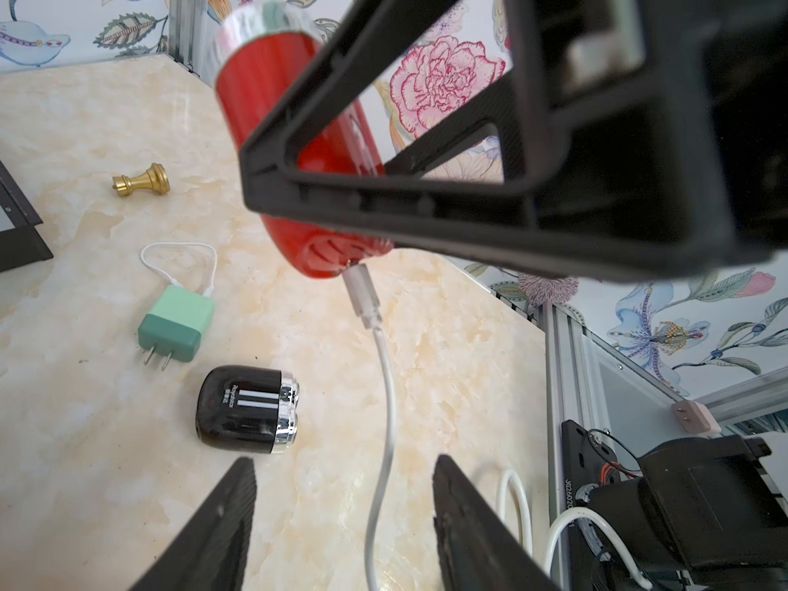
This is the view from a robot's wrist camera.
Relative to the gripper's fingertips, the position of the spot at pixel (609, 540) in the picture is lower.
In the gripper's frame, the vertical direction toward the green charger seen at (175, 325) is down.
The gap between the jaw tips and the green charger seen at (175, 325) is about 20.3 centimetres.
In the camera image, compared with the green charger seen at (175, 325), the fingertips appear lower.
